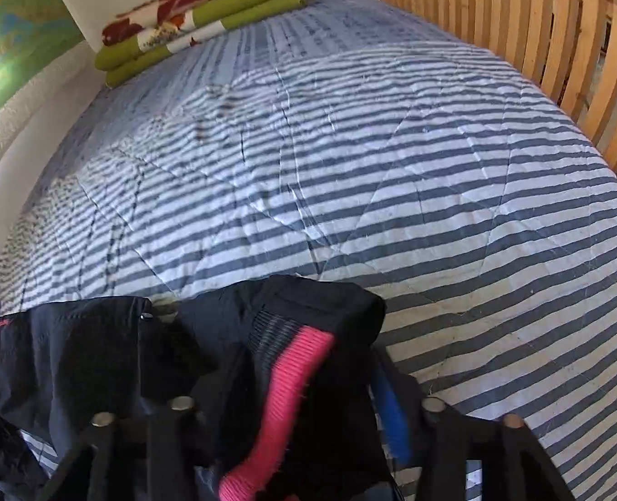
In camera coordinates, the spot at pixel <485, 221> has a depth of 0.202 m.
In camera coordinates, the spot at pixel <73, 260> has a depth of 0.309 m.
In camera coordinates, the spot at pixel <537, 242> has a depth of 0.181 m.
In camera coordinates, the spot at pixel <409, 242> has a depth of 0.208 m.
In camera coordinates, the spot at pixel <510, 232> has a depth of 0.191 m.
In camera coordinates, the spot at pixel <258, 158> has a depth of 0.295 m.
